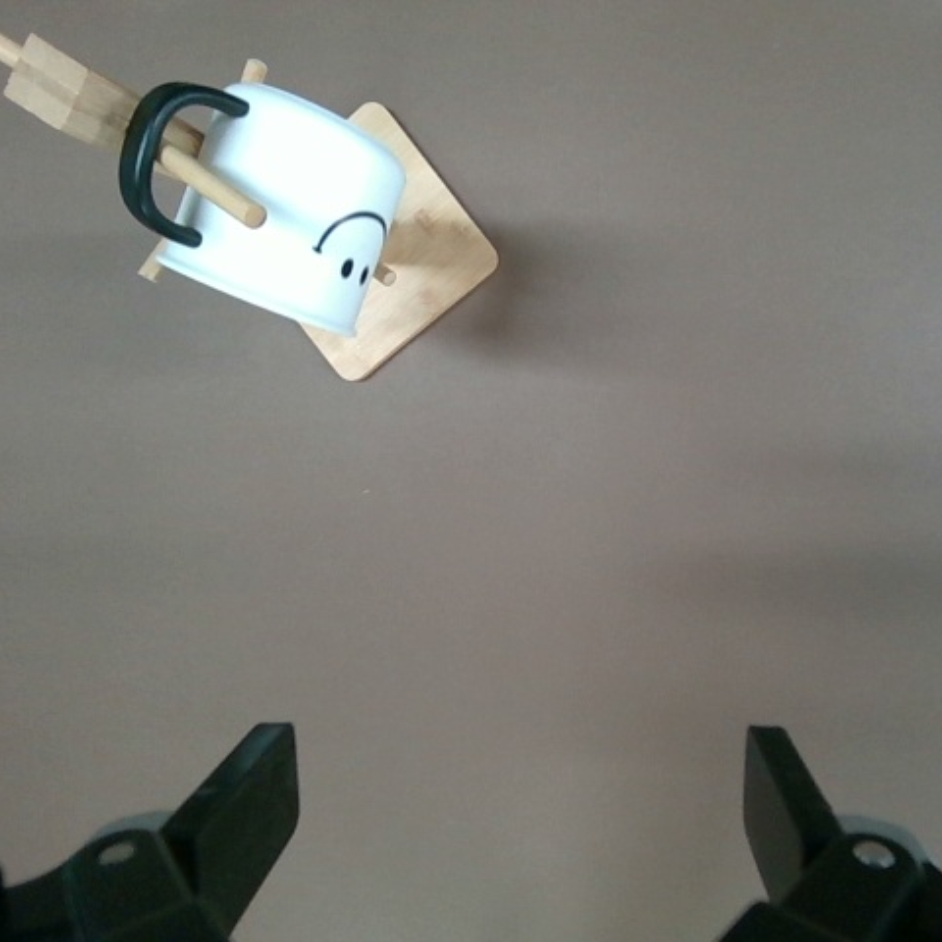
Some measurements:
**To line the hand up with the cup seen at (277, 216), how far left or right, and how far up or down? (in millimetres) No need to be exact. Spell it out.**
left by one hundred eight millimetres; up by one hundred fifty-five millimetres

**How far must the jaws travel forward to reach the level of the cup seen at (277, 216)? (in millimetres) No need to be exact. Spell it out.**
one hundred fifty-five millimetres

